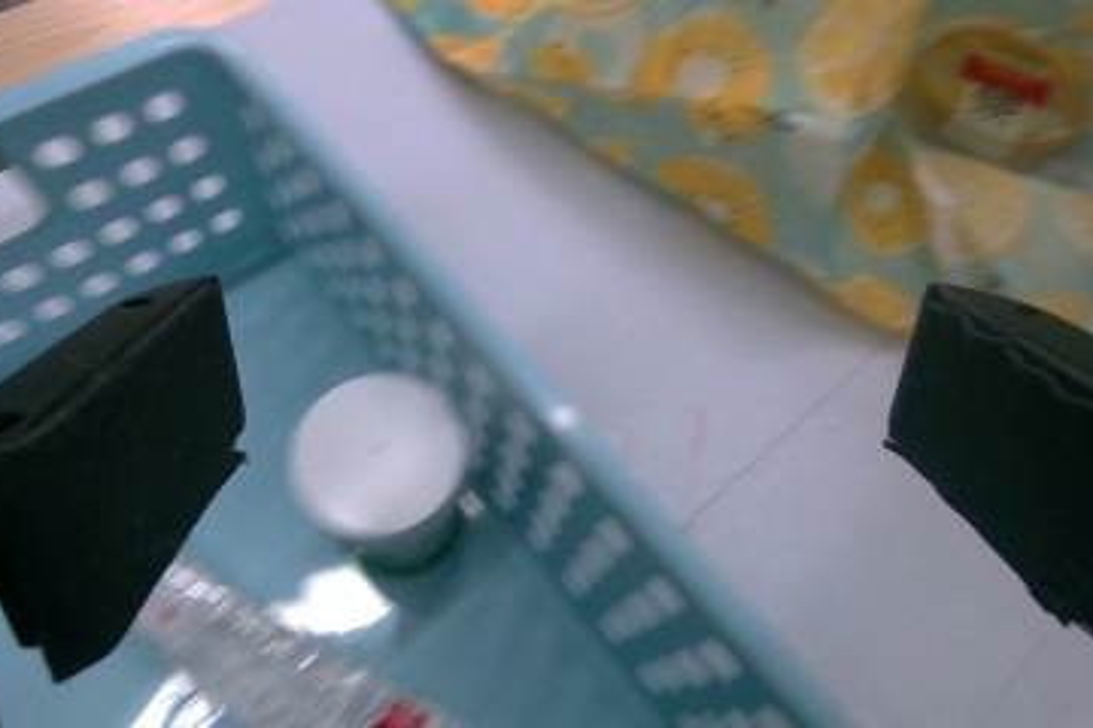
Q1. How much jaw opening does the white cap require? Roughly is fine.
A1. 4cm

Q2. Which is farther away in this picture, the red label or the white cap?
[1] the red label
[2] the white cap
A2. 1

